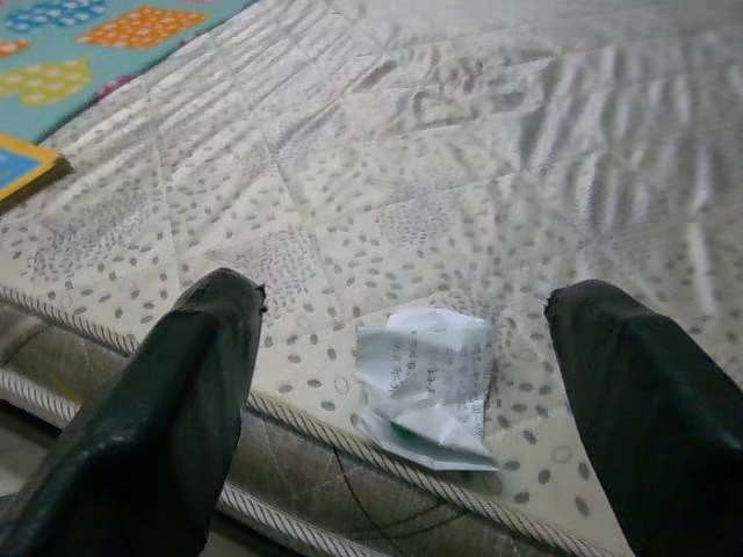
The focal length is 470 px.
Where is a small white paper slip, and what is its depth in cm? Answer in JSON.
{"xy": [424, 368], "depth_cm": 25.7}
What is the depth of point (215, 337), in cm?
7.2
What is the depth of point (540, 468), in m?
0.243
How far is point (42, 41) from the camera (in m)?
0.639
